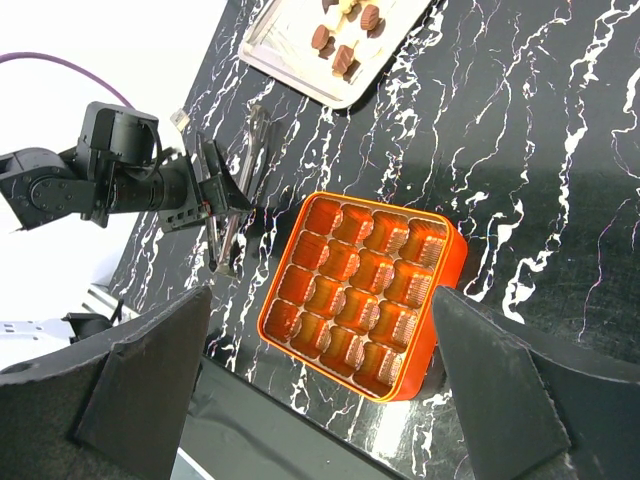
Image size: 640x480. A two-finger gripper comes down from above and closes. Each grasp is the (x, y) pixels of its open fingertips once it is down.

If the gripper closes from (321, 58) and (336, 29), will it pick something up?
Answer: No

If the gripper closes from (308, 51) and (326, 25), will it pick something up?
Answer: No

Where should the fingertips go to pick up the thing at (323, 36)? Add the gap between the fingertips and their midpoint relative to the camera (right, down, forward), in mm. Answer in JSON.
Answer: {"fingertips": [[318, 61], [329, 19]], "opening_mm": 79, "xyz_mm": [0, -323, 616]}

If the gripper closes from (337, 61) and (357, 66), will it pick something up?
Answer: Yes

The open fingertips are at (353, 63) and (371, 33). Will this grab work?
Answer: No

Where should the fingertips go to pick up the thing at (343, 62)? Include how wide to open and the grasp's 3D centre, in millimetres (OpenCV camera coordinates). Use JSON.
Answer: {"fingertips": [[326, 80], [367, 47]], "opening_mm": 74, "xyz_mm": [32, -263, 570]}

